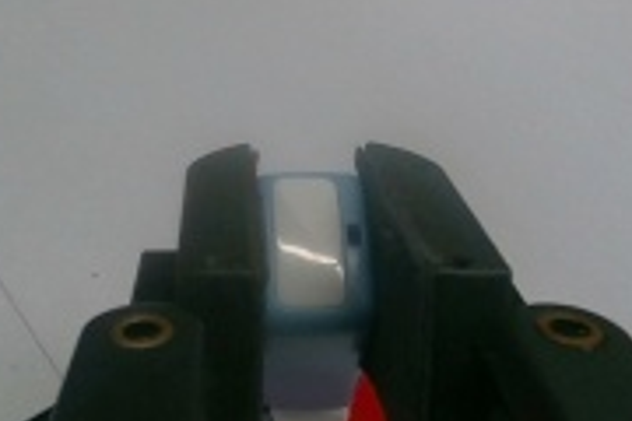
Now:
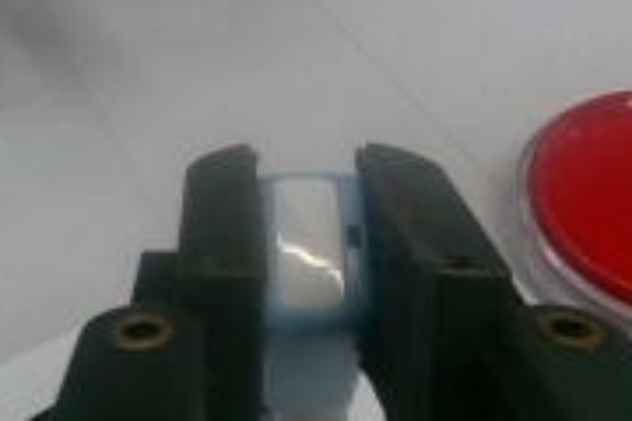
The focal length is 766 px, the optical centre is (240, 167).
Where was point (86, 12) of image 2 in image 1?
out of view
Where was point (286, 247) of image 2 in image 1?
moved
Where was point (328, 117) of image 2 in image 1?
out of view
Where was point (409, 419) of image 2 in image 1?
on the gripper
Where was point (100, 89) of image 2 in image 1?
out of view
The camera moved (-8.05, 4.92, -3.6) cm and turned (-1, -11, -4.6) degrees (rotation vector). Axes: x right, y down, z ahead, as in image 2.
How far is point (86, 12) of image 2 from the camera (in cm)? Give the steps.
Same point in image 1: out of view, so can't triangulate
Estimated depth ≈ 30.2 cm
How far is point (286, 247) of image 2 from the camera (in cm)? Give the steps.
Same point in image 1: it moved, so can't triangulate
Estimated depth ≈ 9.1 cm
